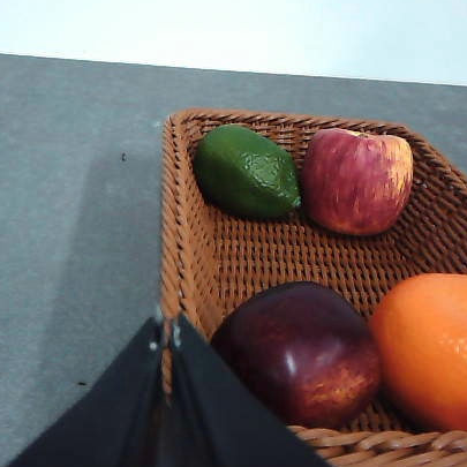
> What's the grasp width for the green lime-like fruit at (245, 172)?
around 2.2 inches
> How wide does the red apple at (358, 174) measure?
around 2.7 inches
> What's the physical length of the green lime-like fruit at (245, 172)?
around 3.2 inches
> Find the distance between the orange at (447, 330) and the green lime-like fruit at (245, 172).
around 6.6 inches
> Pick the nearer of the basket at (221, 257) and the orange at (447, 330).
the orange
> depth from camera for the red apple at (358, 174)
around 12.9 inches
